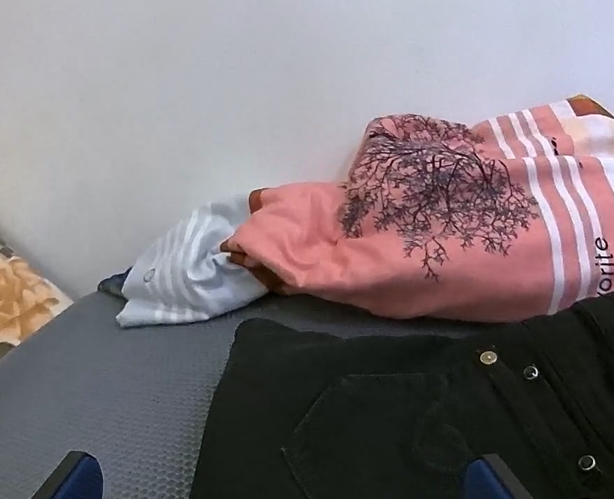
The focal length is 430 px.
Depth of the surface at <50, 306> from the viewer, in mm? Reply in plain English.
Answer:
That's 463 millimetres.
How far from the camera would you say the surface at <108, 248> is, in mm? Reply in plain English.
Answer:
Approximately 565 millimetres.
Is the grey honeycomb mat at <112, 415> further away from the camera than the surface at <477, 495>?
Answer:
Yes
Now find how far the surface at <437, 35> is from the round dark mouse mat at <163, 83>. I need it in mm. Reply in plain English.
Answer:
I can't see the round dark mouse mat here.
